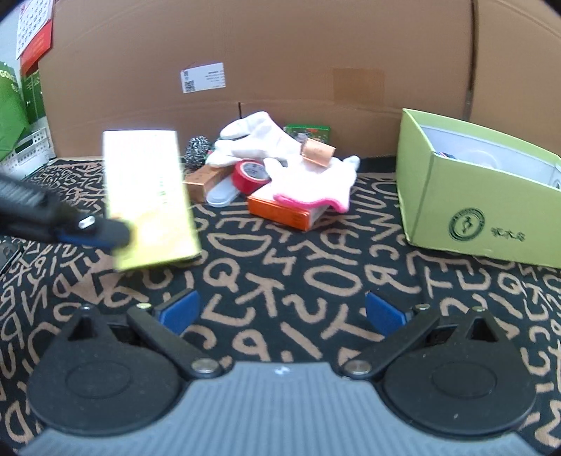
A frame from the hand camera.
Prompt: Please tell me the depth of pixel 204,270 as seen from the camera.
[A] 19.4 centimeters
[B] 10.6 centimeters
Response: A

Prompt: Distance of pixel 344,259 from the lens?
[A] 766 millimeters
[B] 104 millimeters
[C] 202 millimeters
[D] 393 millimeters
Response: C

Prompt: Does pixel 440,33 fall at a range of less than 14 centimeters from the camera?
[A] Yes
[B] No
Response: B

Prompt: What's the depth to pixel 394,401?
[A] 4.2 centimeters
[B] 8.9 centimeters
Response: A

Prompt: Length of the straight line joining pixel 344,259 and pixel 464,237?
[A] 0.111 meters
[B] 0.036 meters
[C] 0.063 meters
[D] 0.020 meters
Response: A

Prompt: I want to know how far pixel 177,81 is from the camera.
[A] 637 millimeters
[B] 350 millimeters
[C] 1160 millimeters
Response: B

